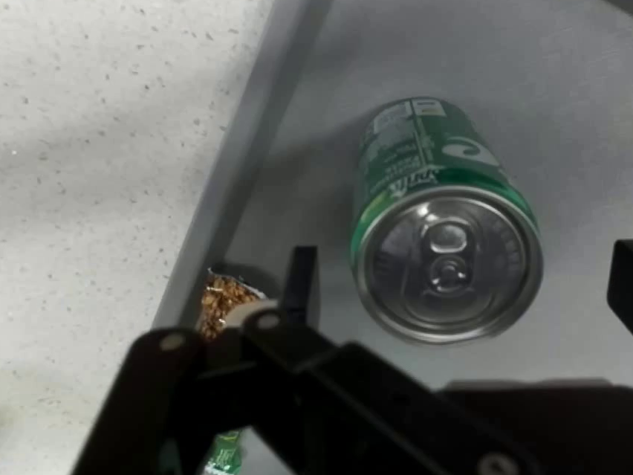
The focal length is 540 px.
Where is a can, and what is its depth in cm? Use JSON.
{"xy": [445, 251], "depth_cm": 15.3}
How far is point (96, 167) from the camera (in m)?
0.255
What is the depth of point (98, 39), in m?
0.230
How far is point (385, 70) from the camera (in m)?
0.235
